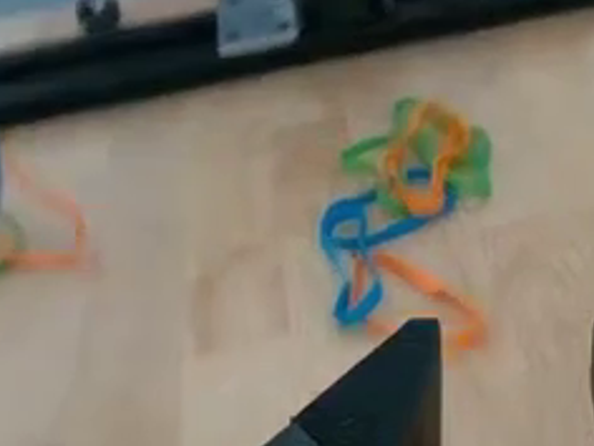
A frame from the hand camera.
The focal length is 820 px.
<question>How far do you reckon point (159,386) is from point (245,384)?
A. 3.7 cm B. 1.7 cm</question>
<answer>A. 3.7 cm</answer>
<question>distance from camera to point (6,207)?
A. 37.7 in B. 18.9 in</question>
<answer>B. 18.9 in</answer>
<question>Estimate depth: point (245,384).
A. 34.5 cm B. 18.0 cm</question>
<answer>A. 34.5 cm</answer>
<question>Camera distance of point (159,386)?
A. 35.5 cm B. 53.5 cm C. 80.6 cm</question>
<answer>A. 35.5 cm</answer>
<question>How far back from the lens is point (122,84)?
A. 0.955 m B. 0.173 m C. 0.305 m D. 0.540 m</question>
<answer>D. 0.540 m</answer>
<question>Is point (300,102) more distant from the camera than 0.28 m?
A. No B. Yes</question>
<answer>B. Yes</answer>
